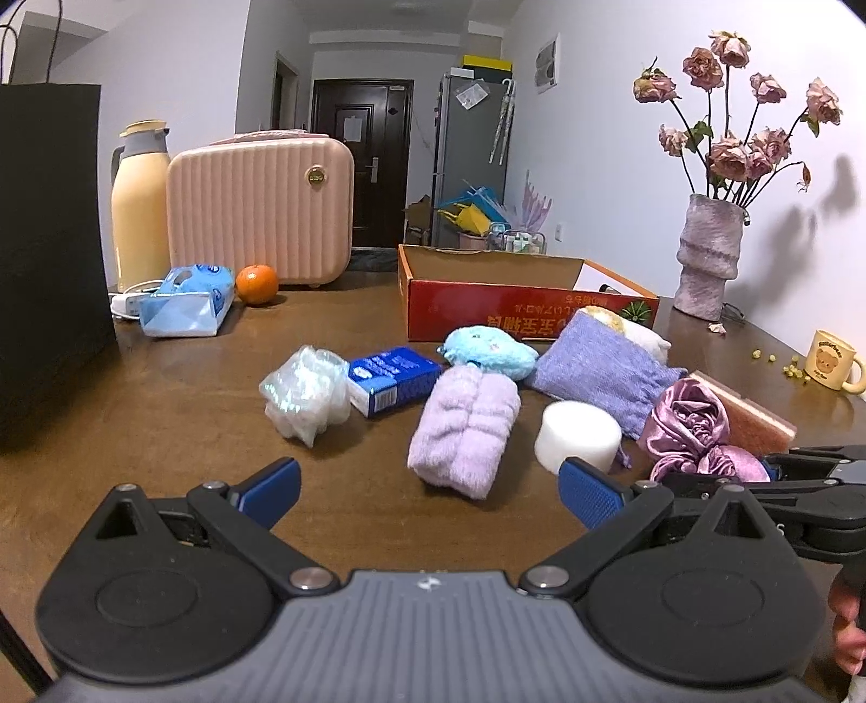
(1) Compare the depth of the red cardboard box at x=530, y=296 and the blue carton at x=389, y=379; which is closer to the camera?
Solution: The blue carton.
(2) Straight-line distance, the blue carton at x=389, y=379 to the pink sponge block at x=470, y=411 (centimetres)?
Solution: 9.0 cm.
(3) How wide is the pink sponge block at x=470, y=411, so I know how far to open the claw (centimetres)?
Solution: 5.4 cm.
